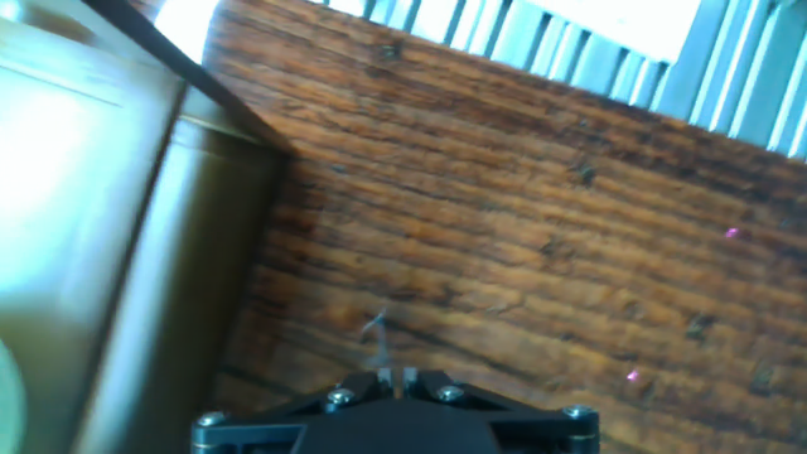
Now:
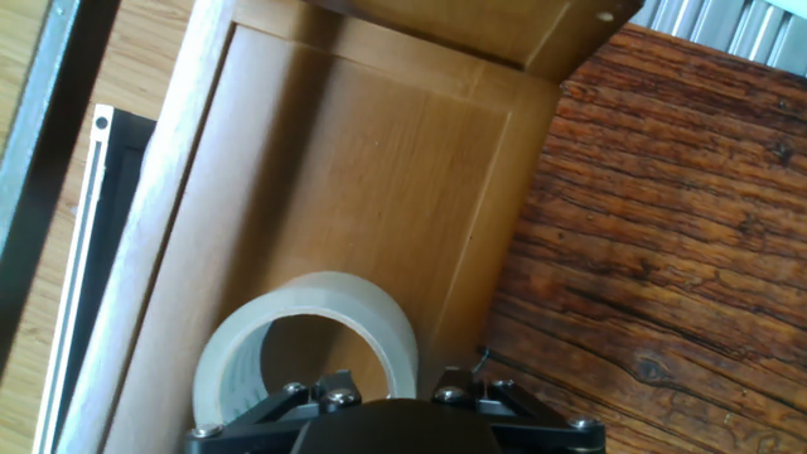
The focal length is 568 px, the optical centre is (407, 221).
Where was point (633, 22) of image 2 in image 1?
[425, 37]
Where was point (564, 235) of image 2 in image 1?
[363, 259]
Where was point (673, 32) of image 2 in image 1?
[470, 48]
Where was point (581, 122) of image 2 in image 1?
[378, 141]
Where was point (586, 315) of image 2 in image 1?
[388, 346]
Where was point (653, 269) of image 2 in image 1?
[456, 294]
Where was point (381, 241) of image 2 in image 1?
out of view
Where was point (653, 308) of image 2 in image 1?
[458, 336]
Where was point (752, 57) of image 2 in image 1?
[552, 75]
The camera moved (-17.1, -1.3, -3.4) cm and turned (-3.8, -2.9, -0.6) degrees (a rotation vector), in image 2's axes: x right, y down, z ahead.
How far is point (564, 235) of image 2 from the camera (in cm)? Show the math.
In image 1: (363, 259)
Lens distortion: small
With the camera's turn undone = (363, 259) rotated by (3.8, 2.9, 0.6) degrees = (392, 221)
Disparity in x = 392 - 564 = -172 px
Pixels from centre = 392 - 407 = -15 px
Depth = (focal length * move right - pixels from centre * move ahead) / disparity = (568 * (-17.1) - (-15) * (-3.4)) / (-172) = (-9712.8 - 51) / (-172) = -9763.8 / (-172) = 56.8 cm
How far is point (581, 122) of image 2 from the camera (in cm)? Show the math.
In image 1: (378, 141)
Lens distortion: small
With the camera's turn undone = (378, 141) rotated by (3.8, 2.9, 0.6) degrees = (408, 102)
Disparity in x = 408 - 581 = -173 px
Pixels from centre = 408 - 407 = 1 px
Depth = (focal length * move right - pixels from centre * move ahead) / disparity = (568 * (-17.1) - 1 * (-3.4)) / (-173) = (-9712.8 - (-3.4)) / (-173) = -9709.4 / (-173) = 56.1 cm
